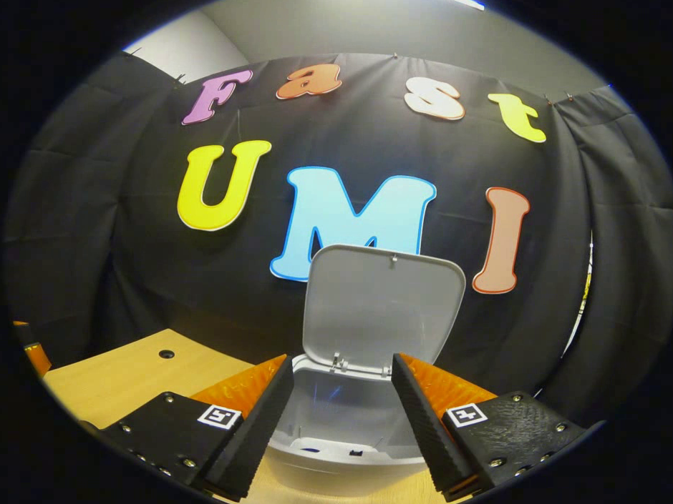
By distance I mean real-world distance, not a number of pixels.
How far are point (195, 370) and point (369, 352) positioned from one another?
0.522m

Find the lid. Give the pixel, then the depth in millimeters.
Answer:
[384, 308], 260 millimeters

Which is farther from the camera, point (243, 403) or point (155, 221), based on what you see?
point (155, 221)

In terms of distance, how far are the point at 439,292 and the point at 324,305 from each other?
14.1 cm

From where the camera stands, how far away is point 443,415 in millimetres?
60

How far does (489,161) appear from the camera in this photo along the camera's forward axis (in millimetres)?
446

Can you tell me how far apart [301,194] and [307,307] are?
1.057 feet

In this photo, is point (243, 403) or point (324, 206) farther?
point (324, 206)

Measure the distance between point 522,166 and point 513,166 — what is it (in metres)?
0.039

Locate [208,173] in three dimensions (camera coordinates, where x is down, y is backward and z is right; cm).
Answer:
(-26.3, -55.1, -37.2)

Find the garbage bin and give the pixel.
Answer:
(347, 447)

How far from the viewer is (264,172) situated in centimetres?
52.8

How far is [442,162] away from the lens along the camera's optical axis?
46.5 centimetres

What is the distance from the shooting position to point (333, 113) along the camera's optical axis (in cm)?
51.2

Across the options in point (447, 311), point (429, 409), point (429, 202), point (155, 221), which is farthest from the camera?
point (155, 221)

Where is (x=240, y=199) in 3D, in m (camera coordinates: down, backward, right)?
(-0.151, -0.526, -0.241)

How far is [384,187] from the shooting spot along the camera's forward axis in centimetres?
47.3

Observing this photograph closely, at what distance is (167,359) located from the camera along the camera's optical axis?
1.497 feet

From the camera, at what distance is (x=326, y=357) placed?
28.7 cm
